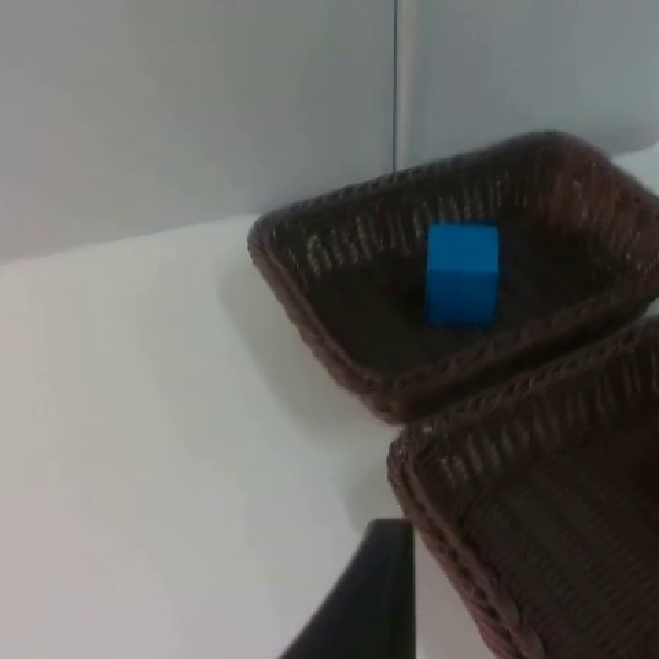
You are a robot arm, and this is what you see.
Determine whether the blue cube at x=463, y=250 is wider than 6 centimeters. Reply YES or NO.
NO
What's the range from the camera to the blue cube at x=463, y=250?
Close to 0.576 meters.
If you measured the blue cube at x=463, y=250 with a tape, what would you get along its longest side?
I'd put the blue cube at x=463, y=250 at 0.069 meters.
